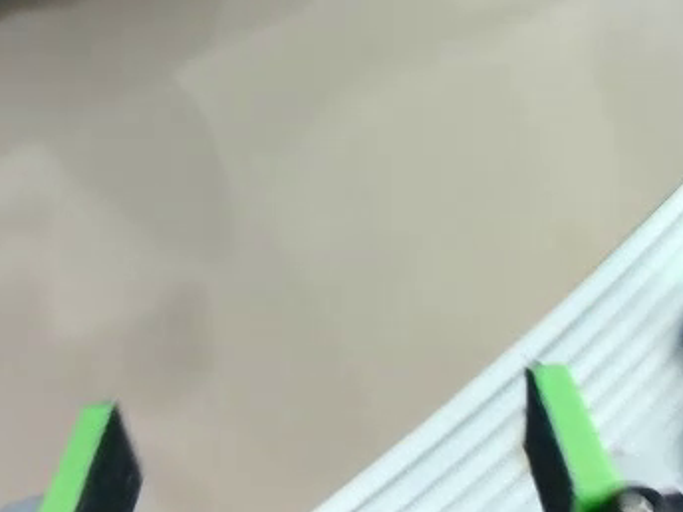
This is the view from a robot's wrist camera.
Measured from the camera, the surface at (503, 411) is 26 in away.
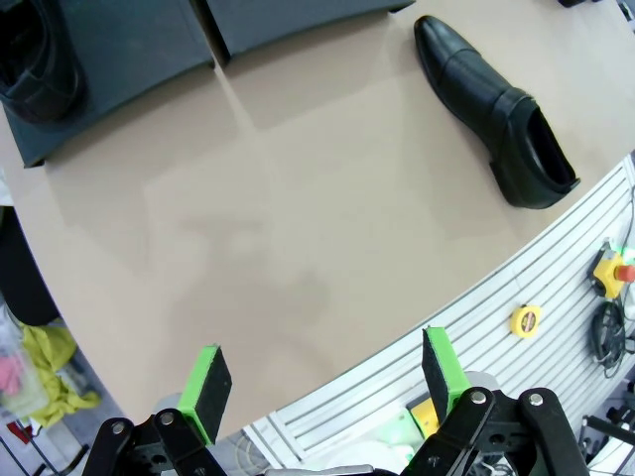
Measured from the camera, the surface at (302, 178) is 15 in away.
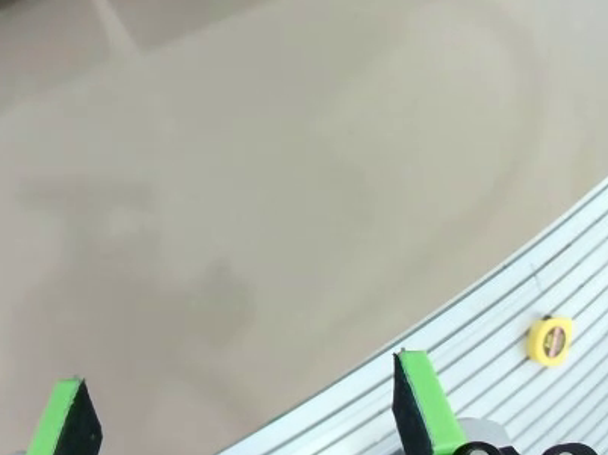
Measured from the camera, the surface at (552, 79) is 18 in away.
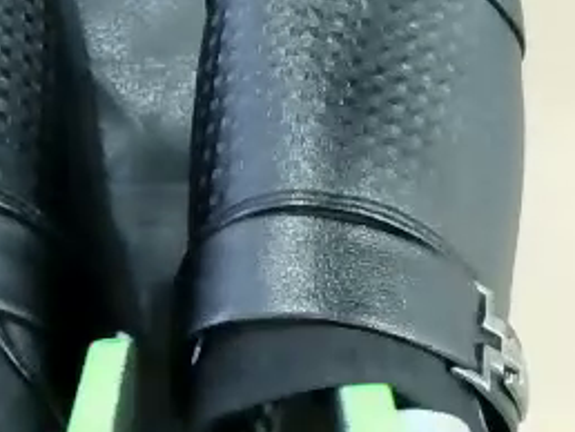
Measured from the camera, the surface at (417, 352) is 5 in away.
